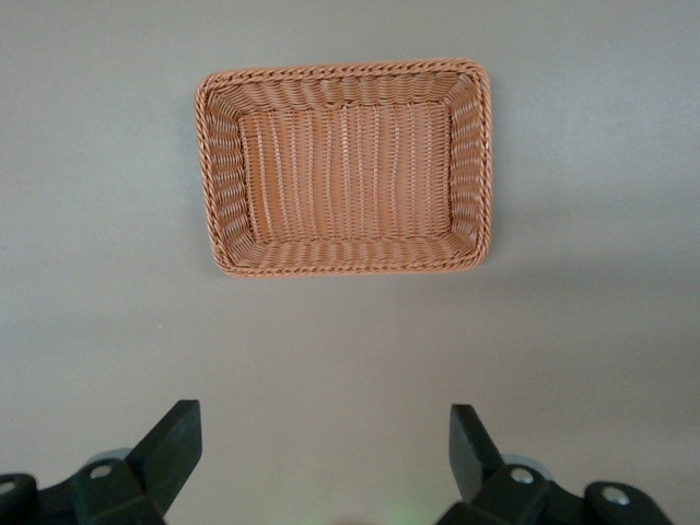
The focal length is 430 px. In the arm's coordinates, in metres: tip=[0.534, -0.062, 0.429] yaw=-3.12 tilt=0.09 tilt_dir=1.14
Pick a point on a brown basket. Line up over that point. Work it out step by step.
Brown basket: at (346, 168)
Spot straight below the gripper: (356, 268)
Error right in the image ≈ -0.012 m
Error up in the image ≈ 0.124 m
Image right, in the arm's axes = (cos(yaw), sin(yaw)) = (cos(-3.12), sin(-3.12)) = (-1.000, -0.022)
Image up, in the arm's axes = (-sin(yaw), cos(yaw)) = (0.022, -1.000)
Move = error right × image right + error up × image up = -0.012 × (-1.000, -0.022) + 0.124 × (0.022, -1.000) = (0.015, -0.124) m
Goal = tip + move = (0.534, -0.062) + (0.015, -0.124) = (0.549, -0.186) m
Distance to move = √(0.015² + (-0.124)²) = 0.125 m
Lined up to begin with (within 0.02 m)? 0.125 ≥ 0.02, so no
